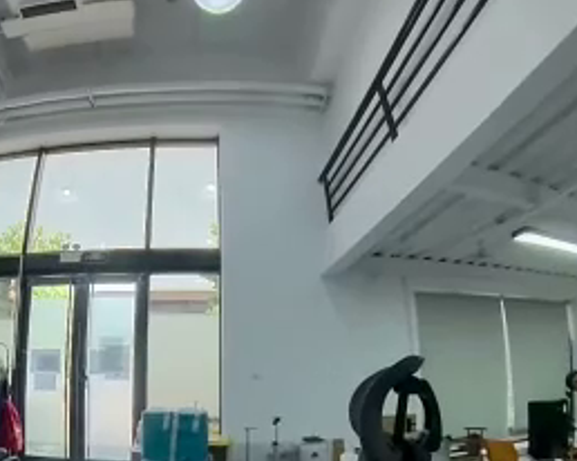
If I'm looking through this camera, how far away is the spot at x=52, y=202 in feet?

The spot at x=52, y=202 sits about 12.3 feet away.

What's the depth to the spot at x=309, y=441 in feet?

8.9 feet.

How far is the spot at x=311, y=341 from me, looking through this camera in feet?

11.6 feet, roughly.

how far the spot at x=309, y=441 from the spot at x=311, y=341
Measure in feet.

Close to 3.6 feet.

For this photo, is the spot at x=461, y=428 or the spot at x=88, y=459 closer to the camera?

The spot at x=88, y=459 is nearer the lens.

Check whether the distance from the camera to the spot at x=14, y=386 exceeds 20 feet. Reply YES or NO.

NO

